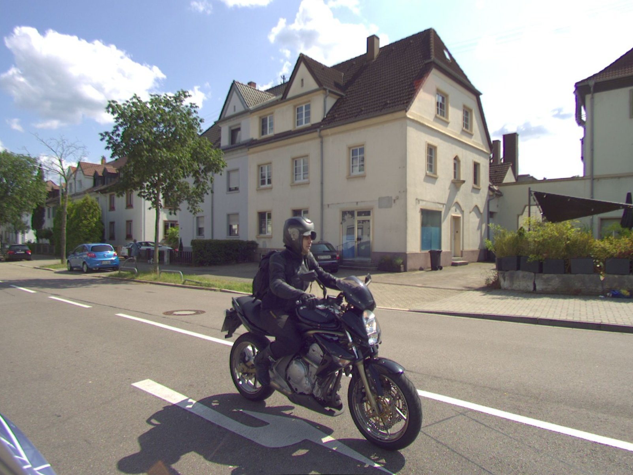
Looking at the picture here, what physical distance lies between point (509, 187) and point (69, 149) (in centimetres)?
2811

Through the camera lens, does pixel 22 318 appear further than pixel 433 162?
No

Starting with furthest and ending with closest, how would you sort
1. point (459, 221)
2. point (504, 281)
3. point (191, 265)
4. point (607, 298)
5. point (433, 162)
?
point (191, 265) > point (459, 221) > point (433, 162) > point (504, 281) > point (607, 298)

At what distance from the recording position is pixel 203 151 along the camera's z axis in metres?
17.6

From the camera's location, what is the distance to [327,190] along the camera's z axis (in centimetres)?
2125

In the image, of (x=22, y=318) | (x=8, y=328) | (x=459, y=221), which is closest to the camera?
(x=8, y=328)

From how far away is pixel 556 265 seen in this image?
35.6 ft

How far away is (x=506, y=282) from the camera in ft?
39.1

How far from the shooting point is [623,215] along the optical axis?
22247 mm

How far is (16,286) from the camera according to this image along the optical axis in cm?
1404

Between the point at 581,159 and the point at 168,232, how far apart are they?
33.6 m

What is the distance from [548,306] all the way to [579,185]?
18955 millimetres

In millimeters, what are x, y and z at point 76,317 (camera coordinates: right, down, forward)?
(-4779, 1542, 7963)

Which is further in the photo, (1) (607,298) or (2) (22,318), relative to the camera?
(1) (607,298)

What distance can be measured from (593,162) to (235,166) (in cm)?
2228

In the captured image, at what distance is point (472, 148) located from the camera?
2360cm

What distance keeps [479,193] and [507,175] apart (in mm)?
6057

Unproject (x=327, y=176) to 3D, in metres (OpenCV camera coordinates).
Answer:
(0.61, -3.18, 21.27)

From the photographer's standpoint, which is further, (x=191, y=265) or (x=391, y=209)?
(x=191, y=265)

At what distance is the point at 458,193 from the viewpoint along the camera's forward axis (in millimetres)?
22038

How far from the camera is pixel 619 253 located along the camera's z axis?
1005cm

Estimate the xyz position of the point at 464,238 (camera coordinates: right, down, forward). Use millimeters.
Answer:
(8572, 36, 22682)

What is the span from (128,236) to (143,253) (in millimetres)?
9949
